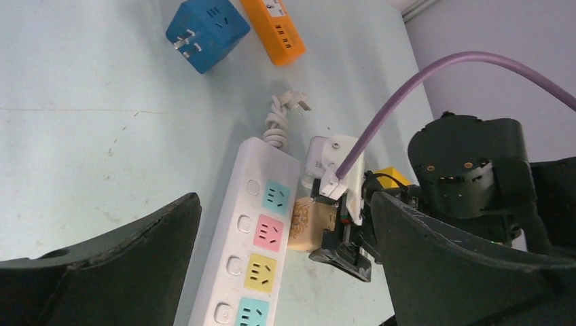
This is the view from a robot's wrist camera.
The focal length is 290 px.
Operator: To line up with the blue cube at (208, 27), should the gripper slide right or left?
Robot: Left
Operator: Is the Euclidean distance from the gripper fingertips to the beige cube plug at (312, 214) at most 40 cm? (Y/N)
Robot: Y
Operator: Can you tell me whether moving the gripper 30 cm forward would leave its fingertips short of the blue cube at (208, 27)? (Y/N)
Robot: N
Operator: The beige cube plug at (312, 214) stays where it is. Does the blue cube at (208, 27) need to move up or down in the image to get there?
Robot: Down
